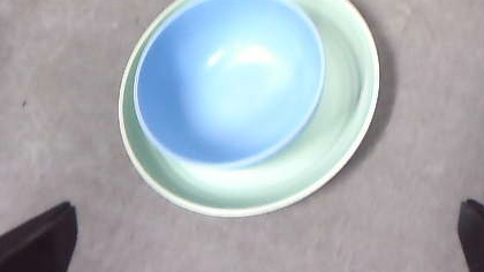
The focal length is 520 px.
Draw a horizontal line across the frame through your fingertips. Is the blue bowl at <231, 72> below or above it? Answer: Above.
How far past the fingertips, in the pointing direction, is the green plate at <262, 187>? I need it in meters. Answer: 0.219 m.
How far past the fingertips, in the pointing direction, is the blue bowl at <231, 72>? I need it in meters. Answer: 0.293 m.
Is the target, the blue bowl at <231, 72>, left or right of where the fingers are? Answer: Left.
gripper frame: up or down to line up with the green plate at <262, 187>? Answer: Down.
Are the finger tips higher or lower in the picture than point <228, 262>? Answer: Higher.
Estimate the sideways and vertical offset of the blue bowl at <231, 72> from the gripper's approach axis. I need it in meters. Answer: Left: 0.030 m, down: 0.064 m.
